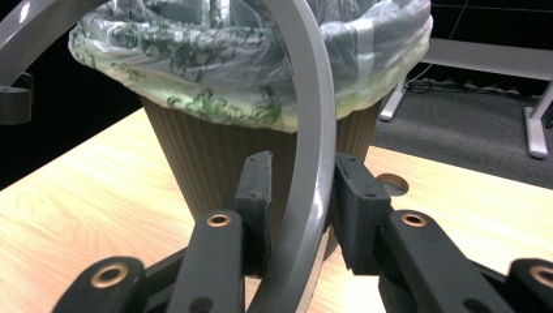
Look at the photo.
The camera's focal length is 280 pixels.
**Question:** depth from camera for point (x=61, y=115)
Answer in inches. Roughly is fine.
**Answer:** The depth is 38 in.

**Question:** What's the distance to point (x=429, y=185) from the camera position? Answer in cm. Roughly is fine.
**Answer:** 42 cm from the camera.

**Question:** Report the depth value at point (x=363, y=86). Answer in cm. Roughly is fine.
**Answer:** Point (x=363, y=86) sits about 15 cm away.

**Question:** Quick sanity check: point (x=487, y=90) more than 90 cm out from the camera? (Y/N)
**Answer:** Y

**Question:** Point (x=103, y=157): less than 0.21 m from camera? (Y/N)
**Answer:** N

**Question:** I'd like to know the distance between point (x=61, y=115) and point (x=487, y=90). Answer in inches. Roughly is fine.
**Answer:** Around 93 in.

